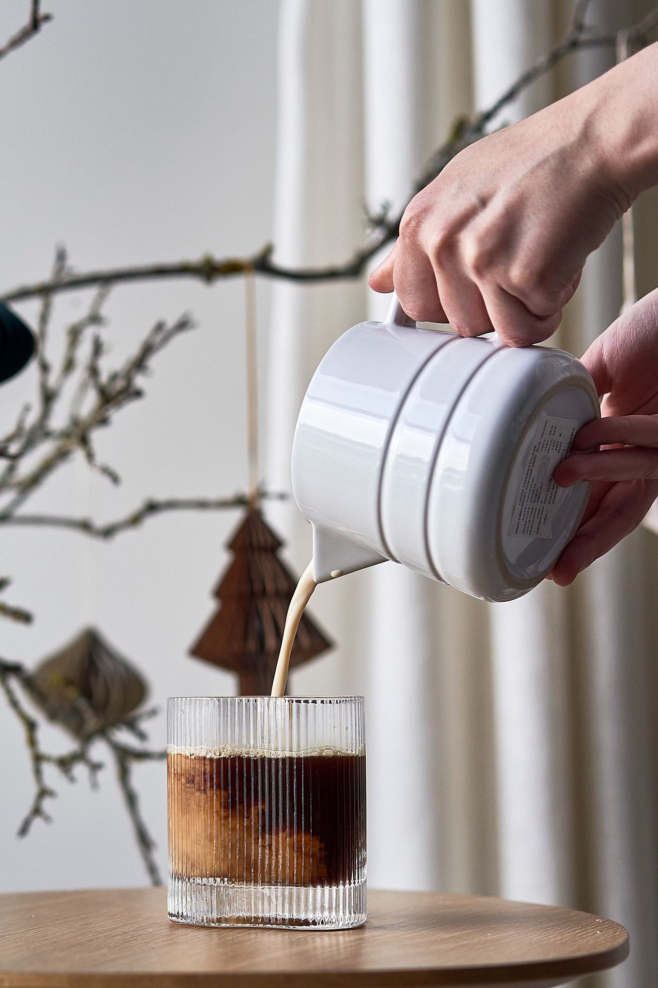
Quick check: width of the white ceramic jug? Answer in cm. Tell me briefly.

Around 11.1cm across.

Planning a pinch grasp on the ribbed drinking glass: how wide is it? Answer in cm. Tell me briefly.

Close to 8.0cm.

Tell me the distance from the camera to the wooden christmas tree ornament at [256, 612]. Answer in cm. Tell me briefly.

Approximately 85.9cm.

What's the overall length of the wooden christmas tree ornament at [256, 612]? Answer in cm. Tell me briefly.

Somewhere around 10.5cm.

How far away from the viewer does the ribbed drinking glass sit? Answer in cm. Tell me briefly.

The ribbed drinking glass sits about 62.5cm away.

